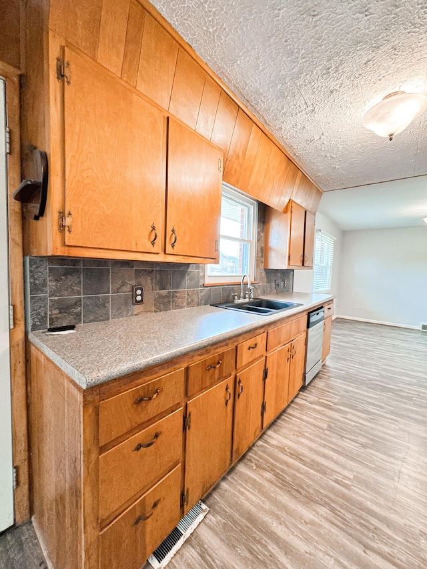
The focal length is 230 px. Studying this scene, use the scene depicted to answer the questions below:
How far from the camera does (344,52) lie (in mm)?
1263

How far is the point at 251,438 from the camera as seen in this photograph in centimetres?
165

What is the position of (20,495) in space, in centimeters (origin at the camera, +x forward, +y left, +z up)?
(117, 99, -108)

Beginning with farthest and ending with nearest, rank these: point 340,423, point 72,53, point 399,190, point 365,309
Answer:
point 365,309 > point 399,190 > point 340,423 > point 72,53

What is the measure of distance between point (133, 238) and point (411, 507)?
2.20 metres

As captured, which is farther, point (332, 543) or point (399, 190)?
point (399, 190)

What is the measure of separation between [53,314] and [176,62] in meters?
1.53

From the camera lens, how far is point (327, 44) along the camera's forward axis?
48.0 inches

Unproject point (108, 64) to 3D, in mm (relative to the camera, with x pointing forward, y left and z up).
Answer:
(1031, 475, 996)

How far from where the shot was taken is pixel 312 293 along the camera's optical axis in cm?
365

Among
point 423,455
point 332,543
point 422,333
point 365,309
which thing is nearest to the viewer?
point 332,543

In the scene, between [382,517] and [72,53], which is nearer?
[72,53]

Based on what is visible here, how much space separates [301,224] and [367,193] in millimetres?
1482

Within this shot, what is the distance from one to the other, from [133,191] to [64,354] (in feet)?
2.65

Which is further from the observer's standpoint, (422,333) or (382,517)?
(422,333)

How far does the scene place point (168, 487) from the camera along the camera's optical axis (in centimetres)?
102

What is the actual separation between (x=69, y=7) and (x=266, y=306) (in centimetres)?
253

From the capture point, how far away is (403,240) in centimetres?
581

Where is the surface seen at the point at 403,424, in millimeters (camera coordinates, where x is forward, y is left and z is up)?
(2094, -1749, -1286)

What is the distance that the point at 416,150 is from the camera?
225 cm

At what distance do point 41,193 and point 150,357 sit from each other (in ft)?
2.57

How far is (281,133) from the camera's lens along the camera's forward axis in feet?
6.75

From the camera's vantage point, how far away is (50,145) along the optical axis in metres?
0.89
